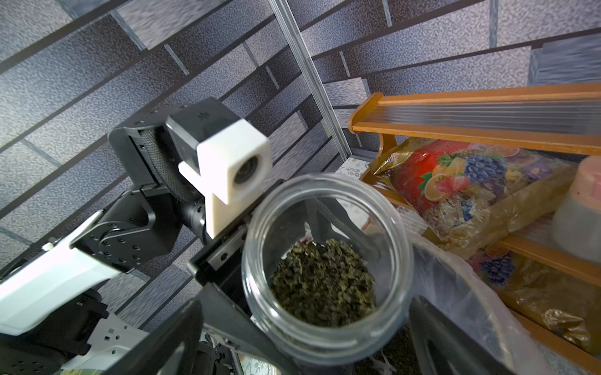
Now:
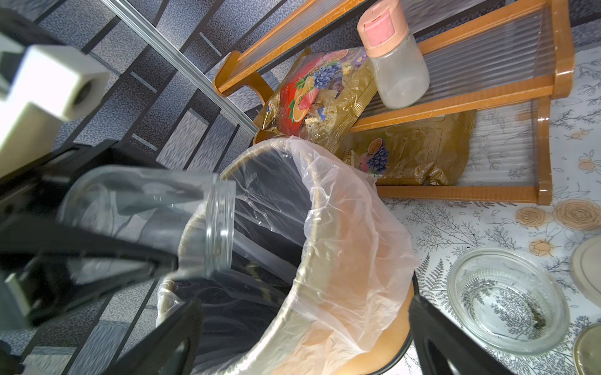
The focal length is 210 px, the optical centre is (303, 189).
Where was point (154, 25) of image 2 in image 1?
[300, 30]
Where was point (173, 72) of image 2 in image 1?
[297, 74]
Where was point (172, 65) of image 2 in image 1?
[299, 68]
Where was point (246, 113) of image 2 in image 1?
[343, 130]
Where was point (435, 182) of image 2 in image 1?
[572, 339]
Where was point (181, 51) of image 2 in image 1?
[313, 58]
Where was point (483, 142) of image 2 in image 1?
out of view
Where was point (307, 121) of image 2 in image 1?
[443, 206]
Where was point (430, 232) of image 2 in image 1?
out of view
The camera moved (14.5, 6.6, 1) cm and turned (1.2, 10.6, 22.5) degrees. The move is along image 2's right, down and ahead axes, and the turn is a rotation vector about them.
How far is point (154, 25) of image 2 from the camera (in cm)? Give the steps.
Match in image 1: (300, 30)
Lens distortion: small, but non-square pixels can throw off triangulation
Estimated depth: about 62.7 cm
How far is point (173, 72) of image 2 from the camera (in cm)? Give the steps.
Match in image 1: (297, 74)
Lens distortion: small, but non-square pixels can throw off triangulation
Estimated depth: about 69.8 cm
